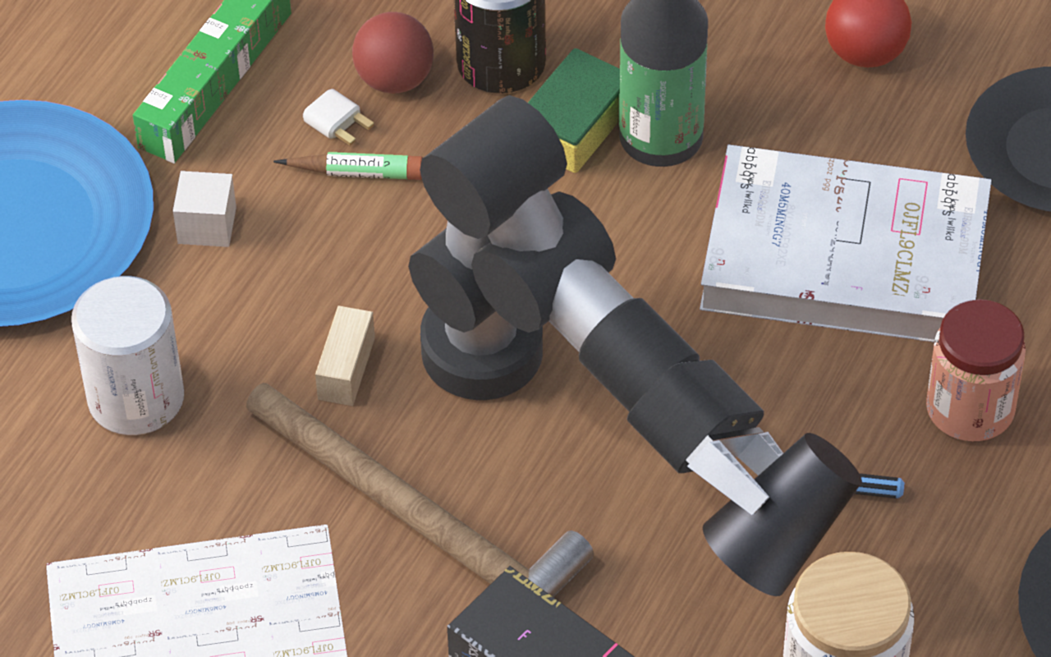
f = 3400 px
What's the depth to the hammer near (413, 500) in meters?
2.52
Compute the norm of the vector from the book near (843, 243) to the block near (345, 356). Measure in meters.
0.40
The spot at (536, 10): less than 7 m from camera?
yes
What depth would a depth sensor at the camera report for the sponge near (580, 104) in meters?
2.74
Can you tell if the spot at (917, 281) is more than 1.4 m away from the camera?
yes
